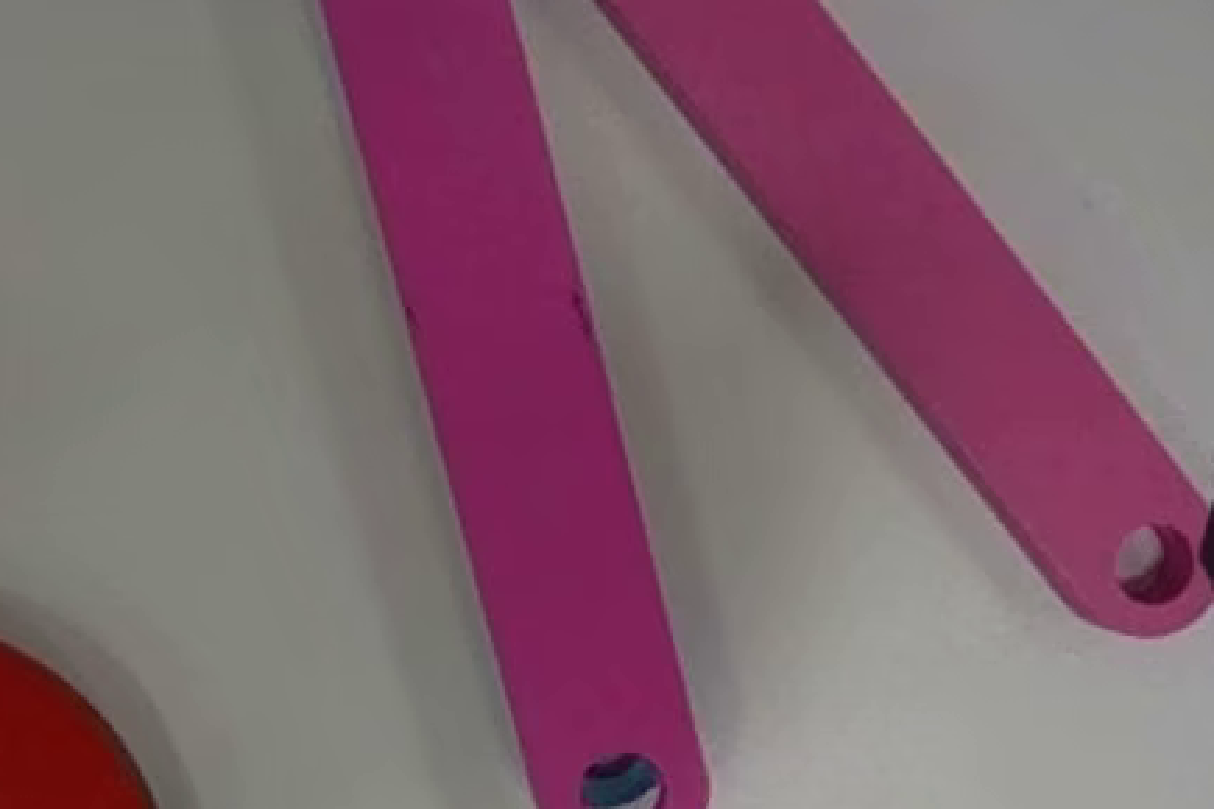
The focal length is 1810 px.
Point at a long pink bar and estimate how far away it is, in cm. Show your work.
Location: (796, 112)
Opposite edges: (766, 216), (903, 110)
Size in pixels = √((903 - 766)² + (216 - 110)²) = 173 px
Physical size ≈ 1.9 cm
Distance from the camera = focal length × physical size / size in pixels = 1810 × 1.9 / 173 = 19.9 cm
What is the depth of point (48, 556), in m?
0.211
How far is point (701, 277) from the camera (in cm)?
20.6
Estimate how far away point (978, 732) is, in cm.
21.3
